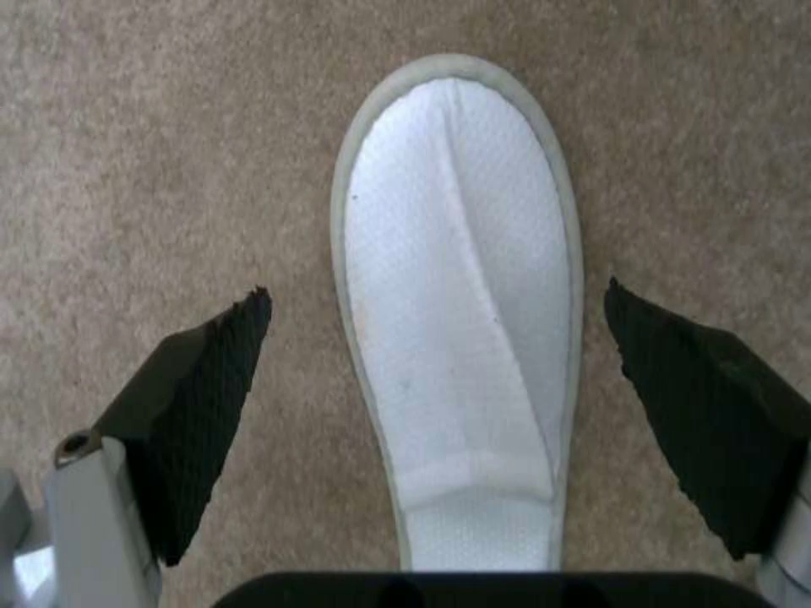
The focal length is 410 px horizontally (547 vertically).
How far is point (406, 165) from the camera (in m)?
0.170
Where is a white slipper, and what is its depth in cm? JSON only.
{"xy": [457, 258], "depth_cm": 16.4}
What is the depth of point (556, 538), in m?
0.227
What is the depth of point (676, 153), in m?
0.183
